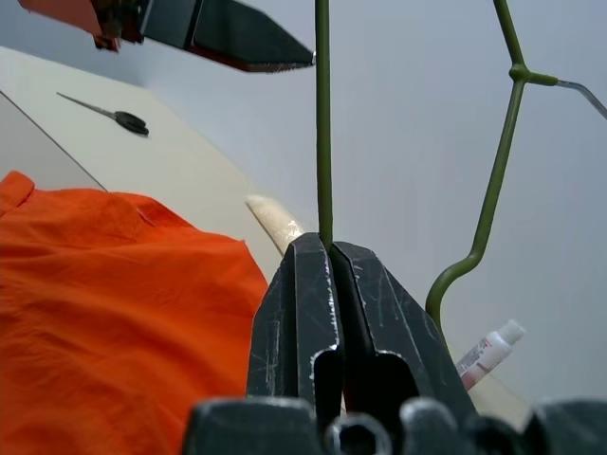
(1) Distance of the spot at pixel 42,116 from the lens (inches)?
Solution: 18.3
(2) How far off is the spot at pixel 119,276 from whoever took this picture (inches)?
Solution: 10.9
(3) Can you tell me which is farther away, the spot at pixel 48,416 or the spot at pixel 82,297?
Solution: spot at pixel 82,297
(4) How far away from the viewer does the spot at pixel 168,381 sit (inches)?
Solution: 9.5
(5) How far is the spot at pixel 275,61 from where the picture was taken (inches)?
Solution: 6.1
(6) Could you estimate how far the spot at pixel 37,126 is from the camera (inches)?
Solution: 17.2
